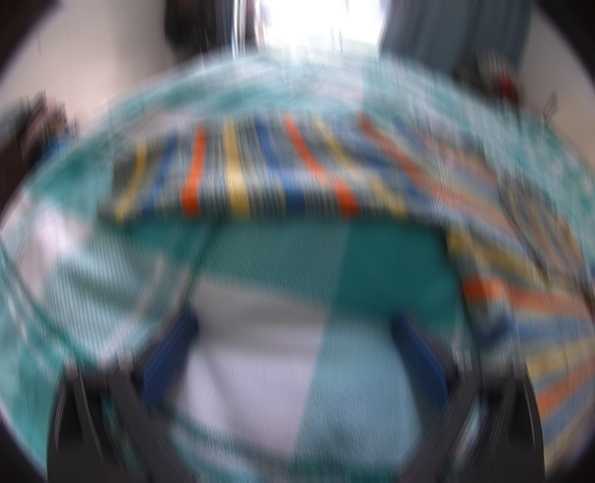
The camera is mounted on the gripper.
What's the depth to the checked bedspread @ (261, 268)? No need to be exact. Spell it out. Ten centimetres
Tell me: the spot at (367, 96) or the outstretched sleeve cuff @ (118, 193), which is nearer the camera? The outstretched sleeve cuff @ (118, 193)
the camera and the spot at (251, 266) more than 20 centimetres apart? No
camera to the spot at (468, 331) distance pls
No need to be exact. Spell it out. Eight centimetres
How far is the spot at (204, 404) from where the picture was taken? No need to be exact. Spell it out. Seven centimetres
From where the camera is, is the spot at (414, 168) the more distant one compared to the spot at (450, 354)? Yes
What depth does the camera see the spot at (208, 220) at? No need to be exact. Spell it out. Twelve centimetres
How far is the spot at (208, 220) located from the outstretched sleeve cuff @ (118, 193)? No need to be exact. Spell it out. Nine centimetres
